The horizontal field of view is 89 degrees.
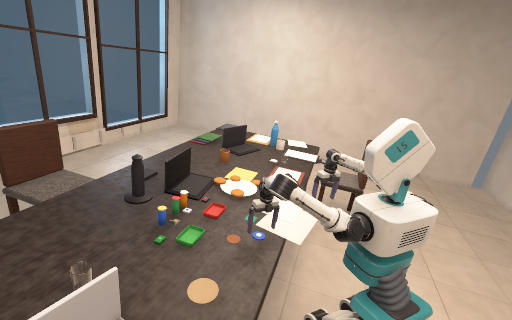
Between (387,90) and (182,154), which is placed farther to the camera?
(387,90)

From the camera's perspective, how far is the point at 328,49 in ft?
15.504

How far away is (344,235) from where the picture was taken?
0.962 metres

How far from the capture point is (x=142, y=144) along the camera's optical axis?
4589 mm

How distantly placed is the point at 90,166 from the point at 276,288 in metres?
2.995

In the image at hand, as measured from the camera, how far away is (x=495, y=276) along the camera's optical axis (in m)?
2.485

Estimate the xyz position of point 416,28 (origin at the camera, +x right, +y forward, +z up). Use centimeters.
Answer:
(261.5, 422.9, 214.3)

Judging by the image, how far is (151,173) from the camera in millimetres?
1822

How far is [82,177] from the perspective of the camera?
2247 millimetres

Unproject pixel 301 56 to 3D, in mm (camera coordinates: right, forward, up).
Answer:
(860, 4905, 1956)

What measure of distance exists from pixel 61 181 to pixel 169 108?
3.891 meters

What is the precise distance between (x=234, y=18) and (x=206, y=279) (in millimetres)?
5186

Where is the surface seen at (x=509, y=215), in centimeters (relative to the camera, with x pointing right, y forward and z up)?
(371.8, 380.6, -81.4)

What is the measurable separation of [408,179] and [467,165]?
4.748 meters

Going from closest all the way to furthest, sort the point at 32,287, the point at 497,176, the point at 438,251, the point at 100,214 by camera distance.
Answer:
the point at 32,287, the point at 100,214, the point at 438,251, the point at 497,176

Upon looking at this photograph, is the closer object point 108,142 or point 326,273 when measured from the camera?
point 326,273

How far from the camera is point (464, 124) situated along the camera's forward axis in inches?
173.67

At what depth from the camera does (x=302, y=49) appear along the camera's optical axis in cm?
486.3

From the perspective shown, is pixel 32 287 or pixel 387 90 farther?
pixel 387 90

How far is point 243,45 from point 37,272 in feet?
16.508

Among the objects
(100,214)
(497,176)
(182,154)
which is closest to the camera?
(100,214)

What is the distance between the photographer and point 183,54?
564.6 cm

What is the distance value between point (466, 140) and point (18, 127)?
234.54 inches
